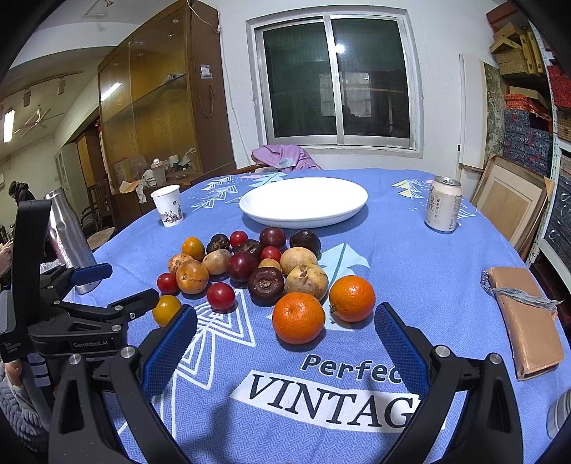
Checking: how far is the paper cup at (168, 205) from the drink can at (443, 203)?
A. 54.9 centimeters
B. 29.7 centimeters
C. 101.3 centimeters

A

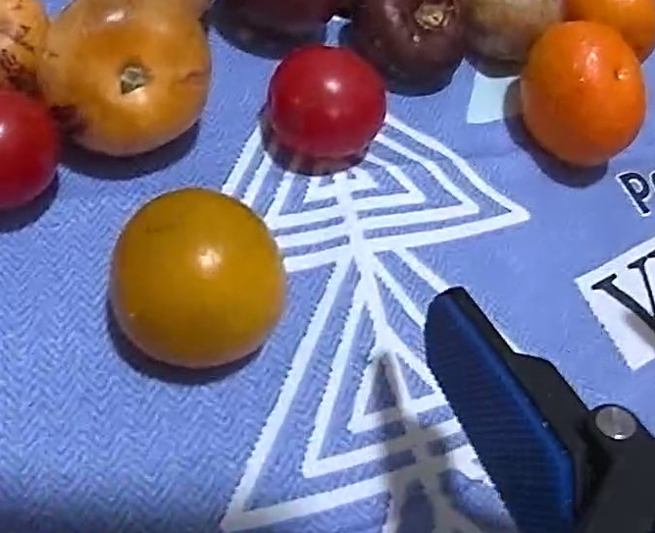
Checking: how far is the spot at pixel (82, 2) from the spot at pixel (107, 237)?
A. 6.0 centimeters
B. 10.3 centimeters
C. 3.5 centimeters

A

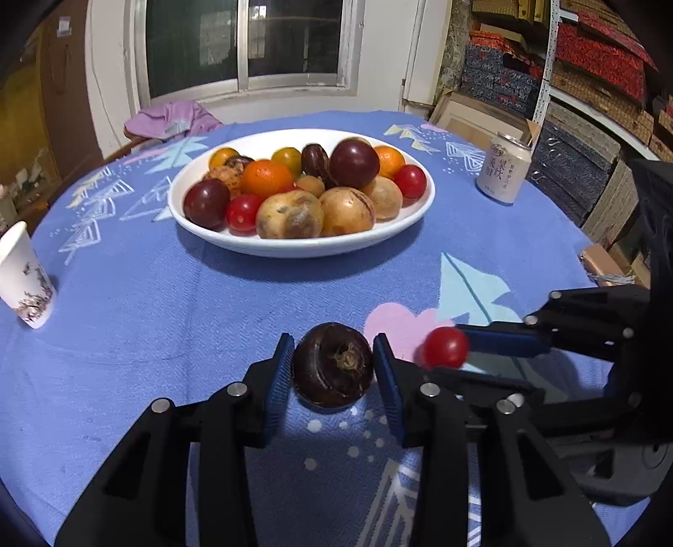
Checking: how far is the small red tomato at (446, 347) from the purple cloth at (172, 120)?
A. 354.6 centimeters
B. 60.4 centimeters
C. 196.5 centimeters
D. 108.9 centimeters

D

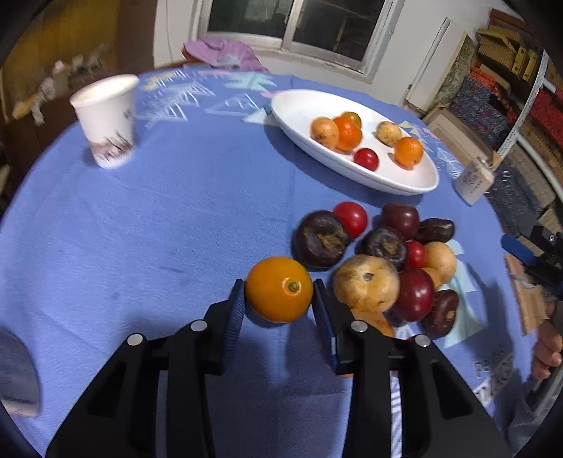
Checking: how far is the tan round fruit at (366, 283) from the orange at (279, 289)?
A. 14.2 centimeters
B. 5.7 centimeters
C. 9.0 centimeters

B

